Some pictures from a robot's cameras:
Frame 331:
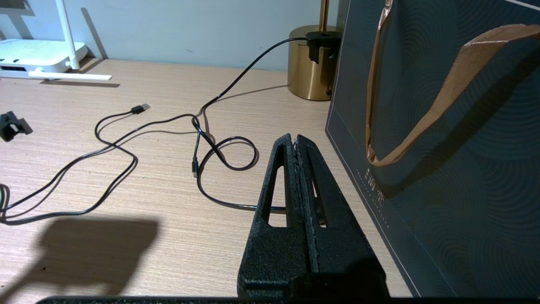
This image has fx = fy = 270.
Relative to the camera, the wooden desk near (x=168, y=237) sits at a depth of 33 centimeters.
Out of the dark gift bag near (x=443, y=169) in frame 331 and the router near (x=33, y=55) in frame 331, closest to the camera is the dark gift bag.
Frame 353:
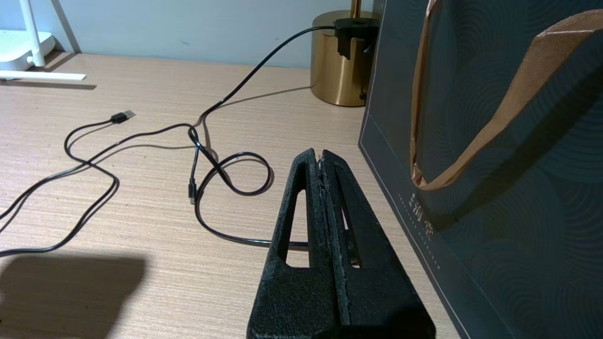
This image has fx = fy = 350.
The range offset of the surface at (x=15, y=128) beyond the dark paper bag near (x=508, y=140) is 27 centimeters.
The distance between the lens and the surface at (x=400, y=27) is 33 centimeters.
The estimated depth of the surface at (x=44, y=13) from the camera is 63 centimeters.
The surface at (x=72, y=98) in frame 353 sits 55 centimeters from the camera.
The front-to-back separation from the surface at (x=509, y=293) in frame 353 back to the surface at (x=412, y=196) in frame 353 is 12 centimeters.
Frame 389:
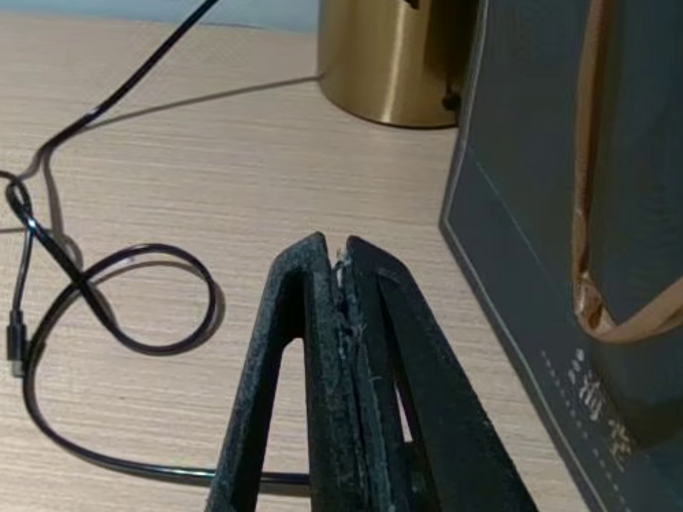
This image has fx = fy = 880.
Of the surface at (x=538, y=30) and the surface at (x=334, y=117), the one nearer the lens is the surface at (x=538, y=30).
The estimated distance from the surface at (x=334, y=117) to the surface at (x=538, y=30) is 24 centimeters.
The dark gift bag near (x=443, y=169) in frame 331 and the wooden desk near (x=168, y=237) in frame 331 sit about 30 centimeters from each other.
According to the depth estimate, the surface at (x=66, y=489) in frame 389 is 35 centimeters from the camera.
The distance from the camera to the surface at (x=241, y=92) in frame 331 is 58 centimeters.
